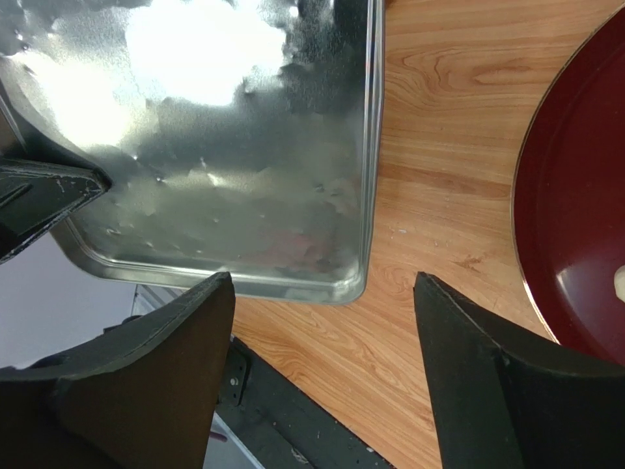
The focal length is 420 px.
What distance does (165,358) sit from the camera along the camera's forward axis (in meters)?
0.088

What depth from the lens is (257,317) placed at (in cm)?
55.9

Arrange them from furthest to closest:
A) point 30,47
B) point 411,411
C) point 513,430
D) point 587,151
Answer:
point 411,411, point 587,151, point 30,47, point 513,430

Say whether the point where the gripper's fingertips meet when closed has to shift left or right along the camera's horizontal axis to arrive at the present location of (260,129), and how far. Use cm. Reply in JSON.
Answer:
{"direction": "left", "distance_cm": 2.7}

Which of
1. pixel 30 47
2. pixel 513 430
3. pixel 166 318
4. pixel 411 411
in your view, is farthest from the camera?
pixel 411 411

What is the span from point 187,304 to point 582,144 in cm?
29.7

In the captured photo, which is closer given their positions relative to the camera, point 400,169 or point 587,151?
point 587,151

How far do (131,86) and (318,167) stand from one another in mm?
92

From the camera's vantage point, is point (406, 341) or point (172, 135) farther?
point (406, 341)

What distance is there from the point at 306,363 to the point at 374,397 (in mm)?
100

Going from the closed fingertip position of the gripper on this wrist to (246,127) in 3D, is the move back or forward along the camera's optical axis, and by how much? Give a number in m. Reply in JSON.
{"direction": "forward", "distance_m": 0.042}

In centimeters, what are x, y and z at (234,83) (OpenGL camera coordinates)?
(-3.3, 6.5, -18.0)

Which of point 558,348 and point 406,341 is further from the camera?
point 406,341

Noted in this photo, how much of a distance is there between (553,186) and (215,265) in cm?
24.5

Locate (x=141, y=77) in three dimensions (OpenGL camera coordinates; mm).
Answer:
(-76, 70, -187)

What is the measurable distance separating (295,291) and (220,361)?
11.4 centimetres

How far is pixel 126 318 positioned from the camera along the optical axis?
0.875 meters

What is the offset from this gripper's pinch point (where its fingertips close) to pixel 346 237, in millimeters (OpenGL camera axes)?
(14, 15, -68)

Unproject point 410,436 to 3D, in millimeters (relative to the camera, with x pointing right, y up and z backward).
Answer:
(89, -183, -378)

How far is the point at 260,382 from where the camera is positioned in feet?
1.768

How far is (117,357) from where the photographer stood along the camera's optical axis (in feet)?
0.249

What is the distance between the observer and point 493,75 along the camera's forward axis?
344 mm

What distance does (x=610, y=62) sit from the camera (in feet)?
0.909

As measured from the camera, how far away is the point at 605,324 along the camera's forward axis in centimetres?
27.3

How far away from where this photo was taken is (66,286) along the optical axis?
0.794 meters

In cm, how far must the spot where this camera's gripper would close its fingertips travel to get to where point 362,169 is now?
6.5

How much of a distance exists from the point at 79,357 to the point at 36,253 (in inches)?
31.77
